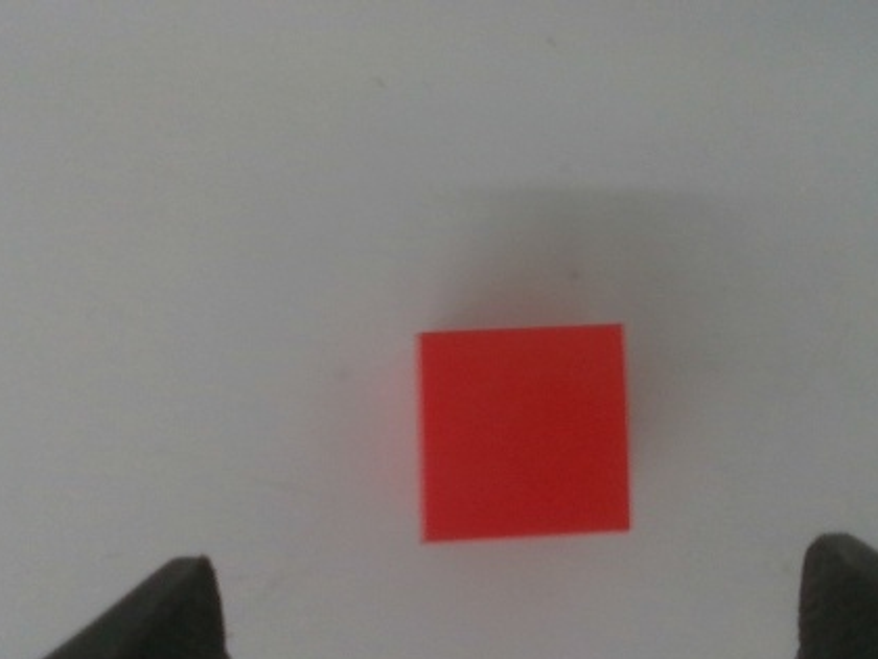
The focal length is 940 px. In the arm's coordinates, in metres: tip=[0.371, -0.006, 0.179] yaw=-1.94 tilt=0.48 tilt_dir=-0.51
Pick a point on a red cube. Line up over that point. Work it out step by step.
Red cube: pixel (525, 432)
Spot straight below the gripper: (486, 542)
Error right in the picture ≈ 0.011 m
Error up in the picture ≈ 0.026 m
Picture right, in the arm's axes = (cos(yaw), sin(yaw)) = (cos(-1.94), sin(-1.94)) = (-0.361, -0.933)
Picture up, in the arm's axes = (-sin(yaw), cos(yaw)) = (0.933, -0.361)
Move = error right × picture right + error up × picture up = 0.011 × (-0.361, -0.933) + 0.026 × (0.933, -0.361) = (0.020, -0.020) m
Goal = tip + move = (0.371, -0.006) + (0.020, -0.020) = (0.391, -0.026) m
Length of the move = √(0.020² + (-0.020)²) = 0.028 m
Already lined up (within 0.02 m)? 0.028 ≥ 0.02, so no
